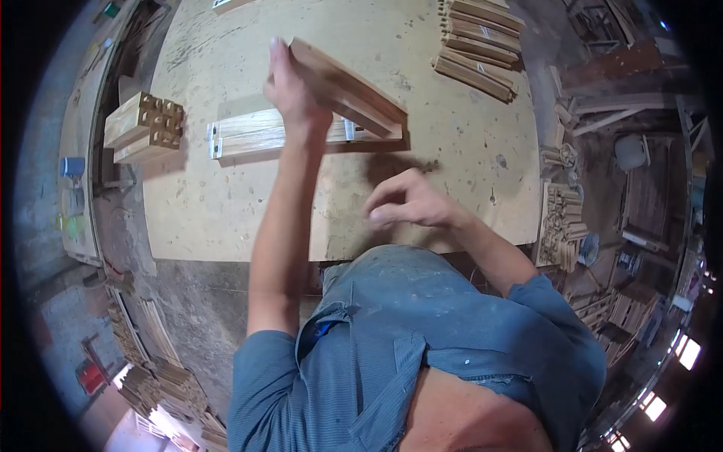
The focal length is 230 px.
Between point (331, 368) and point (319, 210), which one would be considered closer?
point (331, 368)

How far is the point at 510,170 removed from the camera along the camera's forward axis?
52.4 cm

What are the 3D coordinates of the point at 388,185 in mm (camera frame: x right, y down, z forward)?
(28, -48, 318)

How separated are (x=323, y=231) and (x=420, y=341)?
0.370 meters

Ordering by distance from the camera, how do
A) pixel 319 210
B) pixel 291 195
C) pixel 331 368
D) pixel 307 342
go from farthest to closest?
1. pixel 319 210
2. pixel 291 195
3. pixel 307 342
4. pixel 331 368

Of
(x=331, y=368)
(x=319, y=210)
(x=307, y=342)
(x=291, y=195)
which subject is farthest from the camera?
(x=319, y=210)

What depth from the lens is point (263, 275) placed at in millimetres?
284

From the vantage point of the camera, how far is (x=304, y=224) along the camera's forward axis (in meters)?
0.319

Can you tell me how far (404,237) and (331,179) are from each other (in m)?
0.217

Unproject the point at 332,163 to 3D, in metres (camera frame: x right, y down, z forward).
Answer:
(-0.079, -0.128, 0.507)

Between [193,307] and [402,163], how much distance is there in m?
1.984

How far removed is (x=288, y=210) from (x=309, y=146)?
0.273ft

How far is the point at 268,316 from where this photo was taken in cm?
27.5

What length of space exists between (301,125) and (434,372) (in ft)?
0.996

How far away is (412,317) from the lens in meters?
0.256

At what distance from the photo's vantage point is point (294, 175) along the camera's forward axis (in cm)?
27.1

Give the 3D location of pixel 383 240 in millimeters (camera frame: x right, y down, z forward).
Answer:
(35, 48, 544)

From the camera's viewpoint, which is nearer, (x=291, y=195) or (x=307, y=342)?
(x=307, y=342)

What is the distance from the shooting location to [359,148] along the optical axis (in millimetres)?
499

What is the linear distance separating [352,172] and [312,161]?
9.39 inches

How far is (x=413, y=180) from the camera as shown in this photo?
0.307 m

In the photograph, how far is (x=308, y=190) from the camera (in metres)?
0.295
